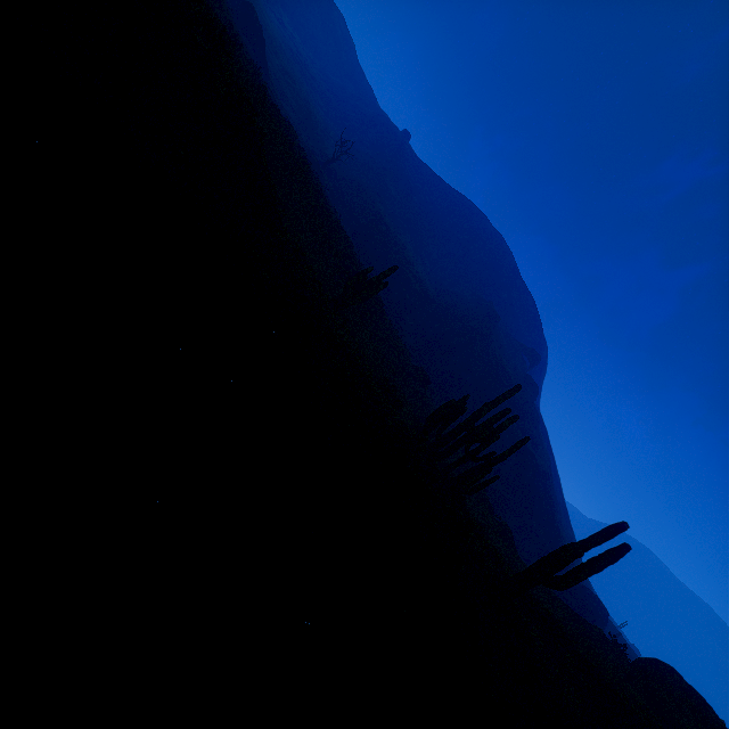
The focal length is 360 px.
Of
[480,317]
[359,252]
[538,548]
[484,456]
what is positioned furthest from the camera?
[480,317]

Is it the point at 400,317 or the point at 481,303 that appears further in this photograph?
the point at 481,303

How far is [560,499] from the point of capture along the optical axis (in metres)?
64.5

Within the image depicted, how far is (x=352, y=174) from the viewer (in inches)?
2473

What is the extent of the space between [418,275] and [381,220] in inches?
419

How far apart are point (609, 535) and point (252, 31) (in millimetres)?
56561

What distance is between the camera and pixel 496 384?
53750 mm

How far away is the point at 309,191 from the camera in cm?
2419

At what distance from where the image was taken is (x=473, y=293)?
7088 cm

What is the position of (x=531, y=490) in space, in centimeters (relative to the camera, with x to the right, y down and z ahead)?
(2043, 1541, 4462)

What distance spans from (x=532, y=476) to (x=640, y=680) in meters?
32.4

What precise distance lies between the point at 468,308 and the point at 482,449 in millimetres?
51822

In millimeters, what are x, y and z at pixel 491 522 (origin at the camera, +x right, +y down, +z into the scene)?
(8667, 10766, 24875)

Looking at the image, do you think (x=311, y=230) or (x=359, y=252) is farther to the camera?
(x=359, y=252)

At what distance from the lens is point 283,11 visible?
77.8 metres

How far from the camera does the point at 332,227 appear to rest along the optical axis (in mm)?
26812

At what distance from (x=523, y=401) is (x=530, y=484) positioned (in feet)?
53.4

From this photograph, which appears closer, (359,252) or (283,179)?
(283,179)

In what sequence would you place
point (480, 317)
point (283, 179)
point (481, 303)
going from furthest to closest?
point (481, 303) > point (480, 317) > point (283, 179)

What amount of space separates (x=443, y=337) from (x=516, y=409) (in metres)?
16.0

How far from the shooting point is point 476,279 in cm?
7800

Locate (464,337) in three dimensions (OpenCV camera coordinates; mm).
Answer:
(15159, -4071, 55438)

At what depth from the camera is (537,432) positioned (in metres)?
57.8
